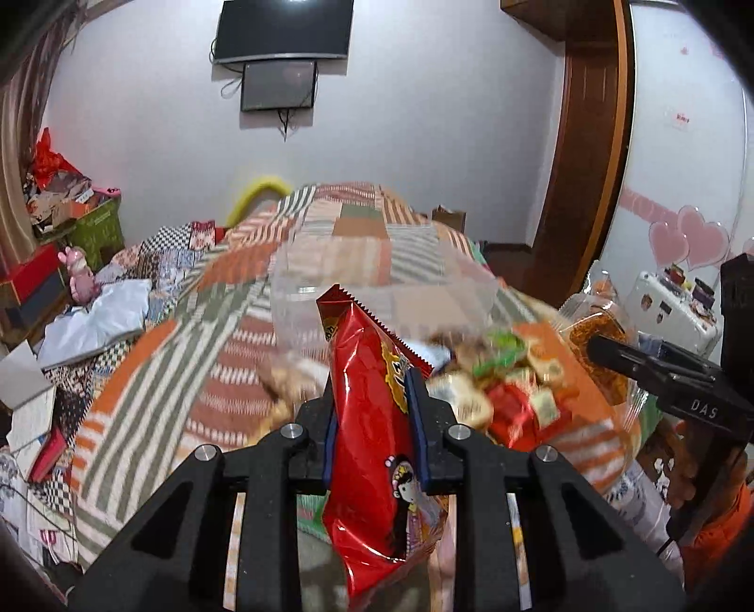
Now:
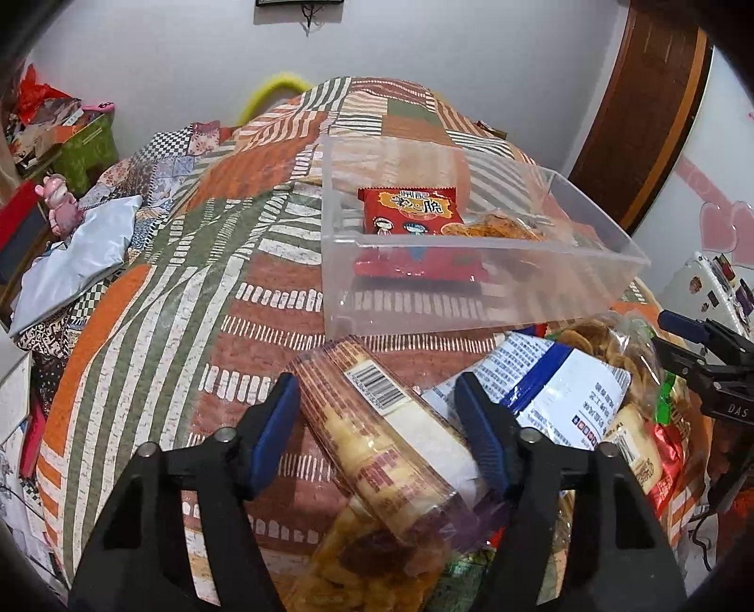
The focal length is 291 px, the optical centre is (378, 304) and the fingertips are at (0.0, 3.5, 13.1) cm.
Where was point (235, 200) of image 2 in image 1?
[231, 284]
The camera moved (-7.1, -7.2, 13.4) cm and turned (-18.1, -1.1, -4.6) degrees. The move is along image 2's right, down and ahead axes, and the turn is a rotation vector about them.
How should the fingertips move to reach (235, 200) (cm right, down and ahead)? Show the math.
Match in image 1: (231, 284)
Lens distortion: too large to triangulate
Estimated depth ≈ 26.7 cm
Right of the camera ≈ -15.1 cm
Down from the camera ≈ -11.0 cm
Offset = (right, down, depth) - fingertips = (-15.1, -11.0, 26.7) - (0.0, 3.5, 13.1) = (-15.1, -14.5, 13.6) cm
Would closing now pinch that exact spot? no
